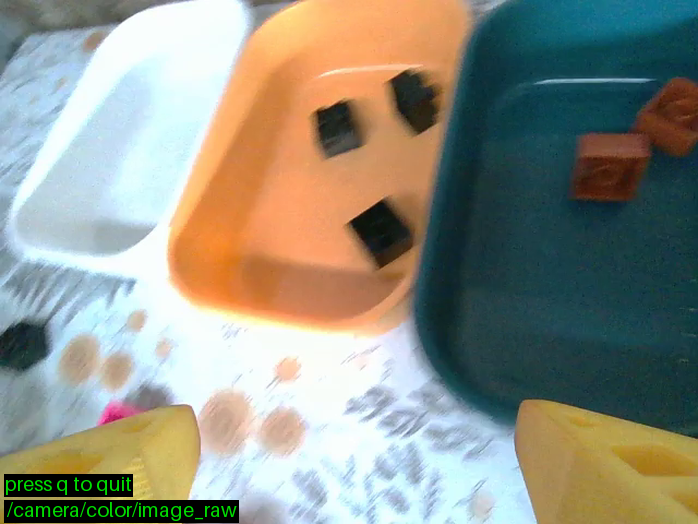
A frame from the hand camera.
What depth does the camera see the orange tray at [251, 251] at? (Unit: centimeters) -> 31.6cm
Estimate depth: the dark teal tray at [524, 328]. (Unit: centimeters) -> 23.8cm
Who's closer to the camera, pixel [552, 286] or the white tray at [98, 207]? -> pixel [552, 286]
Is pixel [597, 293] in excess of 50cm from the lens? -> no
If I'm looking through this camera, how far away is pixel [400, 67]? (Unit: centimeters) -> 33.6cm
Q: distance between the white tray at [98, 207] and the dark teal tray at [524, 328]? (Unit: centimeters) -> 36.9cm
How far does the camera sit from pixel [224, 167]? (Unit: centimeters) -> 29.7cm
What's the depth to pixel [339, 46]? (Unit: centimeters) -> 33.7cm
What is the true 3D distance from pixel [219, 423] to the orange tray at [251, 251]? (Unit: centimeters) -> 12.0cm
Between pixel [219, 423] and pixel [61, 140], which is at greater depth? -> pixel [61, 140]
